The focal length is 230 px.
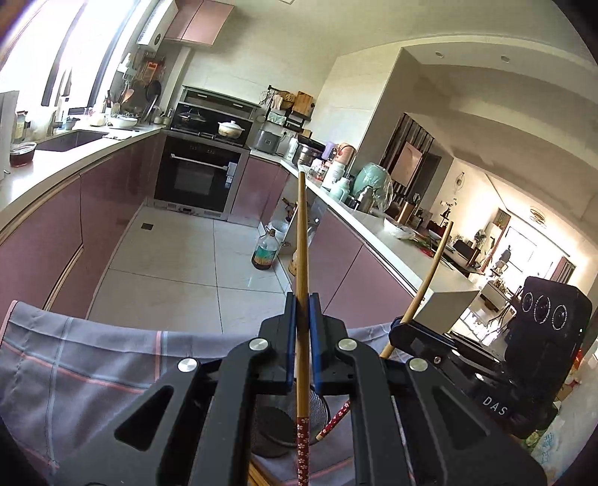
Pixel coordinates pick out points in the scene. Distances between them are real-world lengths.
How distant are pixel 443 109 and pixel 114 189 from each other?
3286 millimetres

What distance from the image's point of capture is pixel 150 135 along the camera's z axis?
53.73 inches

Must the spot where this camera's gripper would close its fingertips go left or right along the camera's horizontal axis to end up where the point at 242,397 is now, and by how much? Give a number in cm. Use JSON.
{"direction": "left", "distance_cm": 1.7}

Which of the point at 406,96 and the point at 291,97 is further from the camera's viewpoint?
the point at 291,97

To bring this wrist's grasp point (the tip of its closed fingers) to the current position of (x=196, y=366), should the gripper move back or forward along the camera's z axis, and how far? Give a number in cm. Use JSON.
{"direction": "back", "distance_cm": 6.7}

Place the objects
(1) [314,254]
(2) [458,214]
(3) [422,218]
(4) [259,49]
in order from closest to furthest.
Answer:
(1) [314,254]
(4) [259,49]
(3) [422,218]
(2) [458,214]

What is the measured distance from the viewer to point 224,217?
90.95 inches

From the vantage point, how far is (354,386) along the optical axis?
0.209 ft

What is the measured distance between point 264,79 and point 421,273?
2.532m

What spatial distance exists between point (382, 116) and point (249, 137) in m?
1.396

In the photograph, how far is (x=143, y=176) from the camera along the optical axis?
161.0 cm

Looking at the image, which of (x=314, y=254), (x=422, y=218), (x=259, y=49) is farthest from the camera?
(x=422, y=218)

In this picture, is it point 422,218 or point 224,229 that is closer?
point 224,229

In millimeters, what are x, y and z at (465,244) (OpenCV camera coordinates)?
(2296, 38, 2627)

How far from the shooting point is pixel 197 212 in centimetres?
217.3

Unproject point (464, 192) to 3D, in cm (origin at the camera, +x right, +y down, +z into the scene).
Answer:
(363.0, -109.3, 409.1)

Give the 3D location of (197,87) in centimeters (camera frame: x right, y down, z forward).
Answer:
(-113.7, -169.4, 191.3)

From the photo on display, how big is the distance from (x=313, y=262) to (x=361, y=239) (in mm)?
428

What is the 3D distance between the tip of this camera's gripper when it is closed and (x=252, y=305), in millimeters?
1435

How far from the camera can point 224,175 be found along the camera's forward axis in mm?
2078

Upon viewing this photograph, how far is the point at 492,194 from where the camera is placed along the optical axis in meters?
4.473

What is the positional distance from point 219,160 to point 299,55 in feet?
5.308

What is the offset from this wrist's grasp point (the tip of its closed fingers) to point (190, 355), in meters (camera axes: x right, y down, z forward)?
(-0.167, 0.138, 0.159)

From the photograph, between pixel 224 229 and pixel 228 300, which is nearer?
pixel 228 300

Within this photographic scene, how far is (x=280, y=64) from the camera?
2071 millimetres

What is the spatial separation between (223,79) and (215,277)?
6.904 ft

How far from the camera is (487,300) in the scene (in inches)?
136.61
